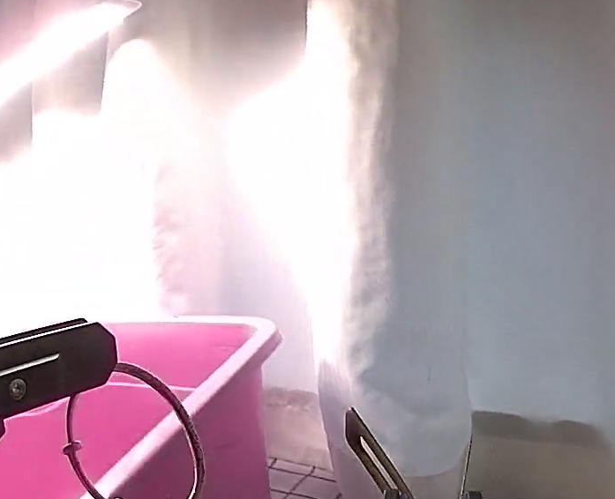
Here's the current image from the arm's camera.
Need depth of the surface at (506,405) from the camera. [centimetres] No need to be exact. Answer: about 43 cm
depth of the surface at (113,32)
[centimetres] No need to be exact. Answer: about 45 cm
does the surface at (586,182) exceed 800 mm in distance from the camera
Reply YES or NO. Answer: NO
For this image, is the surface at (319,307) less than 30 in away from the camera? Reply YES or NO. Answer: YES
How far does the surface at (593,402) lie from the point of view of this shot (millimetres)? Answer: about 394 mm
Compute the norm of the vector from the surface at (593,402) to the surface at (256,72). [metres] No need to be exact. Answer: about 0.42 m
